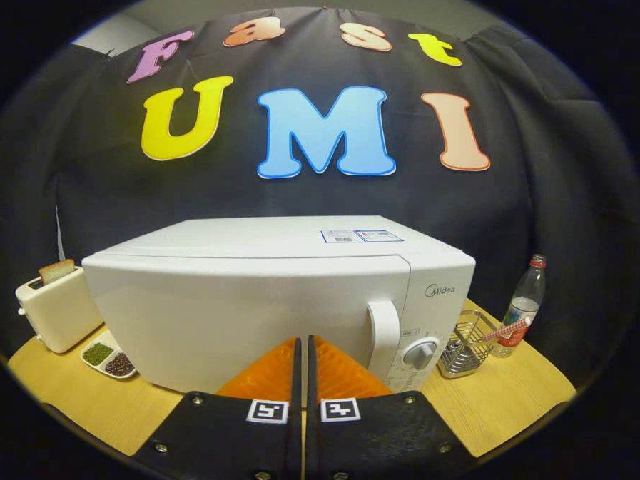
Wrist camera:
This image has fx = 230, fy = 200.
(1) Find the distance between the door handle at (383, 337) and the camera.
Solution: Close to 6 inches.
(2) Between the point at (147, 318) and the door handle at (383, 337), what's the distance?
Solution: About 8 inches.
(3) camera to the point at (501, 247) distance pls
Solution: Roughly 20 inches from the viewpoint.
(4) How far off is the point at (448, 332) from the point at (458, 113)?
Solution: Around 26 inches.
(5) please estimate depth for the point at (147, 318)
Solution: About 6 inches from the camera.
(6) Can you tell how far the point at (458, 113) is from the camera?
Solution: I'd say 19 inches.
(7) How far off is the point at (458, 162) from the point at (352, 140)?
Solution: ~11 inches
